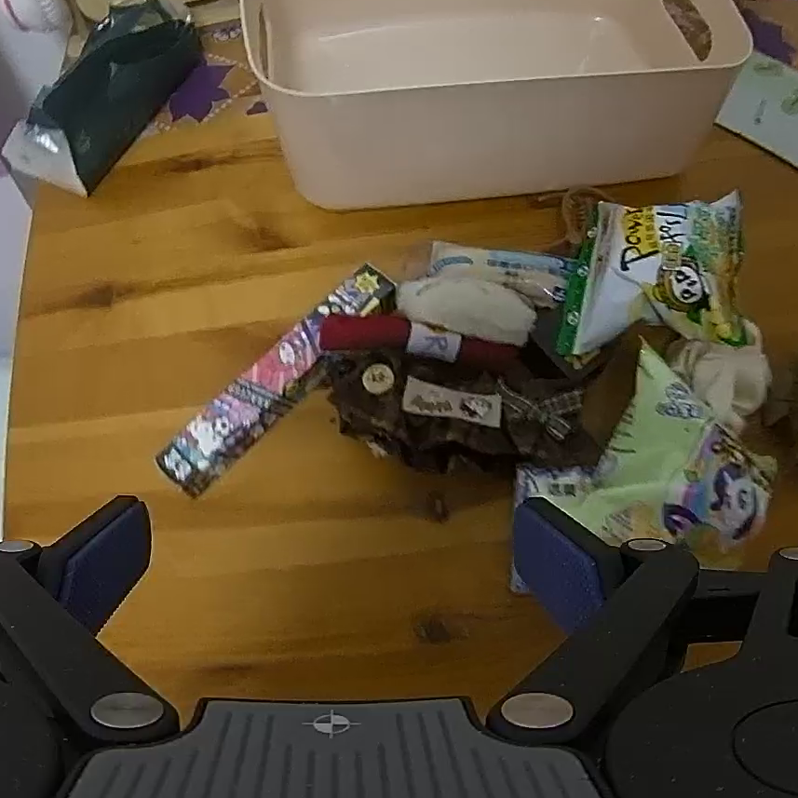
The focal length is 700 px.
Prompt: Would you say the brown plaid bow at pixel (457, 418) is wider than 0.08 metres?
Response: nope

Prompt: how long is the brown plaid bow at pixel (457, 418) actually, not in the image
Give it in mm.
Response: 132 millimetres

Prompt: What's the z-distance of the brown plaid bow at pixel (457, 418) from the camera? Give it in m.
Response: 0.332 metres

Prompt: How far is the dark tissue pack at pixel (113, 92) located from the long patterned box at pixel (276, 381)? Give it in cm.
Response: 25.7 centimetres

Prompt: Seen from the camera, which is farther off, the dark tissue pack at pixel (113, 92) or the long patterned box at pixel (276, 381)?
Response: the dark tissue pack

